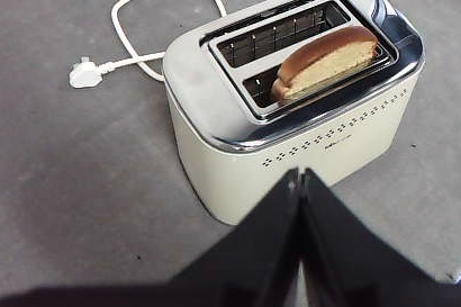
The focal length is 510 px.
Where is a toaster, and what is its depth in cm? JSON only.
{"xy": [240, 137], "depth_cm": 42.7}
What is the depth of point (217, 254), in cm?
8.7
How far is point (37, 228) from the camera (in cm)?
54.4
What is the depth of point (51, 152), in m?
0.601
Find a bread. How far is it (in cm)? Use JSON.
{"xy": [342, 52], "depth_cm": 45.1}
